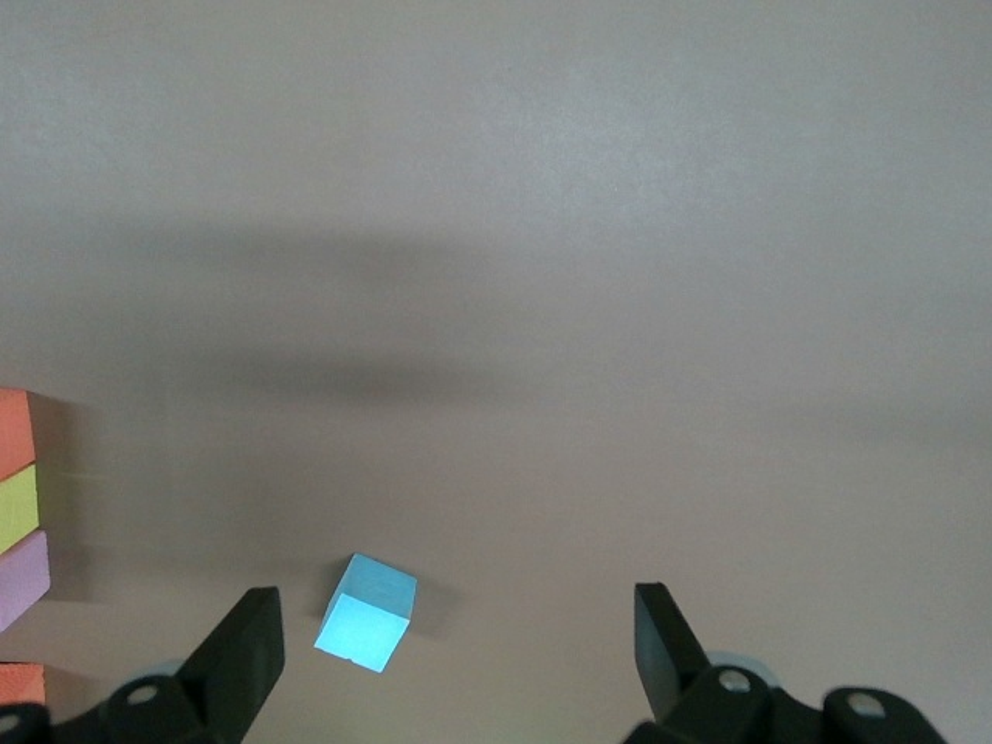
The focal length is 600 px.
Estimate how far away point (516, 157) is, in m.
0.44
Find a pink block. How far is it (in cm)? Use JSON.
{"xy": [25, 580], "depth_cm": 50.0}
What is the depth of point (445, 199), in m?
0.45
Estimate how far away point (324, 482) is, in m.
0.51
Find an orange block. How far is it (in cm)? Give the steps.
Location: (16, 419)
Opposite edges: (17, 389), (17, 471)
Span in the image = 471 − 389 = 82 px
True span ≈ 6.8 cm
Distance from the camera = focal length × true span / span in the image = 600 × 6.8 / 82 = 49.8 cm
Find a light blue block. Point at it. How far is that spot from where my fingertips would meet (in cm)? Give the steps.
Where the fingertips would meet: pixel (459, 592), depth ≈ 16.4 cm
Light blue block: pixel (366, 620), depth ≈ 48.5 cm
Ahead = object depth − fingertip depth = 48.5 − 16.4 = 32.1 cm
Right of the fingertips ≈ -9.7 cm
Down from the fingertips ≈ 14.0 cm
Straight-line distance = √(ahead² + right² + down²) = √(32.1² + (-9.7)² + 14.0²) = 36.3 cm
